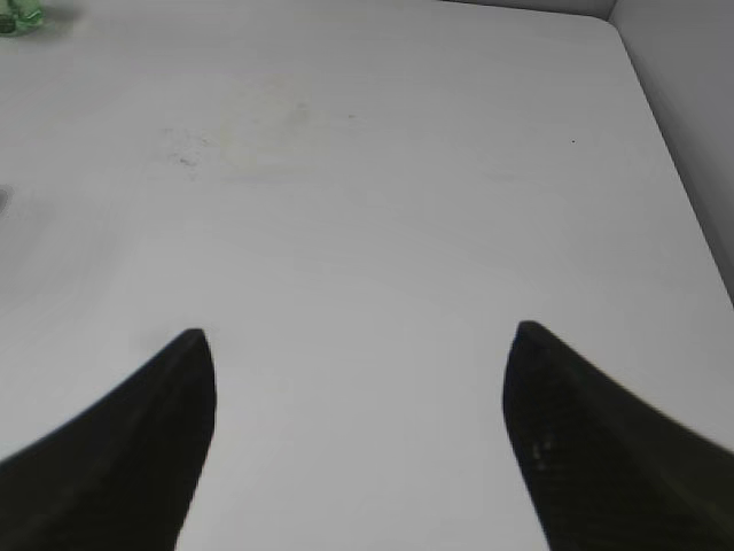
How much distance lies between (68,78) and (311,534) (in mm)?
422

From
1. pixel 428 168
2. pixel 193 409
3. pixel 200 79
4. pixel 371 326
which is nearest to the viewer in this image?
pixel 193 409

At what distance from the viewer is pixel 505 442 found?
0.322 m

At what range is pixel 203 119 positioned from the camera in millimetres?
467

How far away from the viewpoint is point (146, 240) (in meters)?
0.385

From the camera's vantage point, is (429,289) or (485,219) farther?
(485,219)

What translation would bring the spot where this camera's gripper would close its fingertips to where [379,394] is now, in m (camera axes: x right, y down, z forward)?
(0.007, 0.057, 0.212)

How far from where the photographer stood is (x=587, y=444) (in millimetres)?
86

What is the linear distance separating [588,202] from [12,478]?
1.451ft

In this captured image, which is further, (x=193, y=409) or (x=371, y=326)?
(x=371, y=326)

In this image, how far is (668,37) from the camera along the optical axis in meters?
0.543

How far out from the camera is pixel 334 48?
0.549 meters

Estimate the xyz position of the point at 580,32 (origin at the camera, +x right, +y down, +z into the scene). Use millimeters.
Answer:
(227, -238, 608)

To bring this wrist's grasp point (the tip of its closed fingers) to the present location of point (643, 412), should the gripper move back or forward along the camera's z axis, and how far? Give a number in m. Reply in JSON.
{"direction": "back", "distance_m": 0.036}

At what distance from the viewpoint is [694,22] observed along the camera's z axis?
1.662ft

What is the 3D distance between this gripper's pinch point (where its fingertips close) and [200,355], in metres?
0.034

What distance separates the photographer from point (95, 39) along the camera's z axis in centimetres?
52.5

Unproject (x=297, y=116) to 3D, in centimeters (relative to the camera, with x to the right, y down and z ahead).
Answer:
(-6.1, -11.8, 48.1)

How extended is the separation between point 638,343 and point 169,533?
34.6cm

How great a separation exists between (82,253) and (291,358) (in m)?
0.160

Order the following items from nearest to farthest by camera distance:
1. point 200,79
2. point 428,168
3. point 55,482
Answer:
point 55,482 < point 428,168 < point 200,79

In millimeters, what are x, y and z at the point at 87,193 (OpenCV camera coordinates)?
(-202, -44, 407)

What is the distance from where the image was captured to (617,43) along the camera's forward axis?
0.601 m

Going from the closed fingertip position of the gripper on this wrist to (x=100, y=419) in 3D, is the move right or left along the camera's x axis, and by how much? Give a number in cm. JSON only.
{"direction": "left", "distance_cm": 3.8}

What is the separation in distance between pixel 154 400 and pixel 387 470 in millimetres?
241

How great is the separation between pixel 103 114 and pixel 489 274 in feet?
1.092

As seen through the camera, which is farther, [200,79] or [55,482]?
[200,79]
